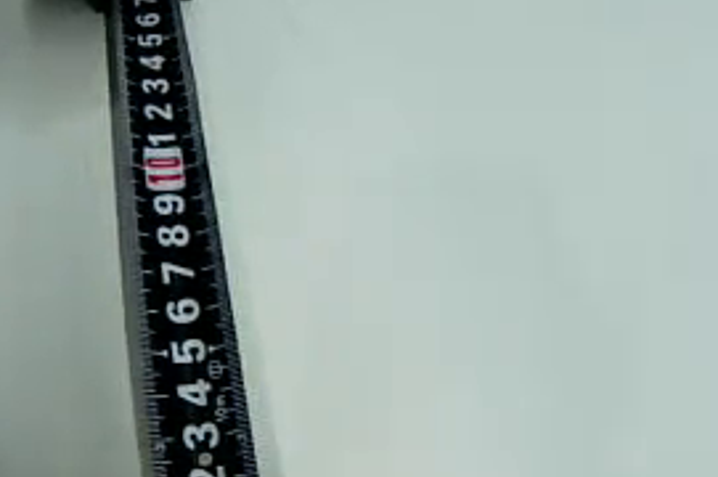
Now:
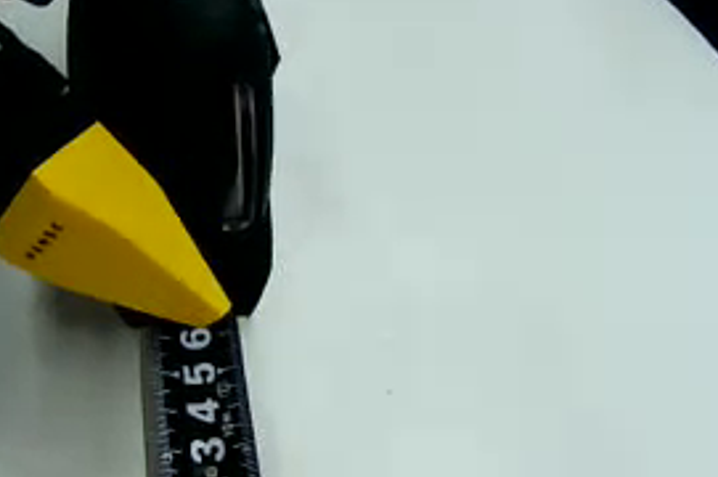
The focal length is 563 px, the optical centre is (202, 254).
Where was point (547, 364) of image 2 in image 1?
[451, 46]
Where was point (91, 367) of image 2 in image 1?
[78, 47]
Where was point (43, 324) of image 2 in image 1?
[40, 27]
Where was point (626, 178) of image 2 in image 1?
out of view
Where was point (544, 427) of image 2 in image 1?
[451, 87]
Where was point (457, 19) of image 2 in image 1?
out of view
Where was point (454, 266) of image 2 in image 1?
out of view
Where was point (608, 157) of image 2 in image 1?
out of view
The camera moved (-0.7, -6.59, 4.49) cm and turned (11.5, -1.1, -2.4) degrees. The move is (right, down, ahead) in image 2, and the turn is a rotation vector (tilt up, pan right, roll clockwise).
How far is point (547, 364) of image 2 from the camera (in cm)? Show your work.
In image 1: (451, 46)
Lens distortion: too large to triangulate
Depth by eye ≈ 14.1 cm
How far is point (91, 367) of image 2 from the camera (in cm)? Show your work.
In image 1: (78, 47)
Lens distortion: too large to triangulate
Depth by eye ≈ 14.9 cm
